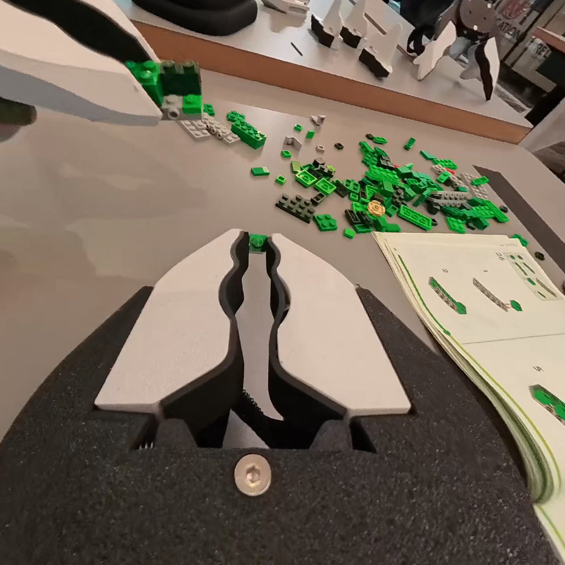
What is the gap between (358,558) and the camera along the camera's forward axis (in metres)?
0.046

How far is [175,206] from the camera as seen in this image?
8.54 inches

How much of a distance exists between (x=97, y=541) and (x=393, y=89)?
20.55 inches

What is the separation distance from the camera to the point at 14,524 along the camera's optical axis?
0.046m

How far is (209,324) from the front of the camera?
0.266 ft

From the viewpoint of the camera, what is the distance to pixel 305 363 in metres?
0.074

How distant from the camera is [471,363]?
21.0 centimetres

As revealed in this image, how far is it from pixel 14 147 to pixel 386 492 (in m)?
0.279

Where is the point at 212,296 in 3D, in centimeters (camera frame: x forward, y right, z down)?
(9.0, -2.1, 0.3)

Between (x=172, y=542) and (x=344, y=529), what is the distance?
2.4cm

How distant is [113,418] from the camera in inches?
2.39

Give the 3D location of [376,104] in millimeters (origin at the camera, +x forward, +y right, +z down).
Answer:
(435, 128, -255)

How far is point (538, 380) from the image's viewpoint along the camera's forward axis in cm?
21.4

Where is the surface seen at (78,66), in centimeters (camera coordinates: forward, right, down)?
(9.1, -6.7, -7.1)

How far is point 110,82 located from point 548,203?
0.537 meters

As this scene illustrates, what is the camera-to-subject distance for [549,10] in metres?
3.635
